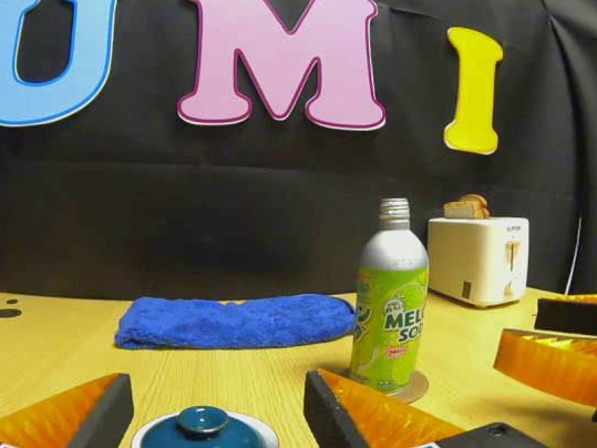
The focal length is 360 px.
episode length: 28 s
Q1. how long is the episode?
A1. 28 s

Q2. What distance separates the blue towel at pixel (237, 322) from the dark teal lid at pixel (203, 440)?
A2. 299 millimeters

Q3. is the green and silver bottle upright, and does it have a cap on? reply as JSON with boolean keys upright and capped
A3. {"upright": true, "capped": false}

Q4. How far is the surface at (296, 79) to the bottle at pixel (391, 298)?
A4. 461 millimeters

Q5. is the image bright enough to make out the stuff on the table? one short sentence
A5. Yes, the table is well lit and the objects on it are easy to make out.

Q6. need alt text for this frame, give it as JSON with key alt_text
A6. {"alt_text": "Robot gripper's view of a wooden table with a blue towel, a green melon soda bottle, a teal lid and a cream toaster in front of a black backdrop with colourful letters."}

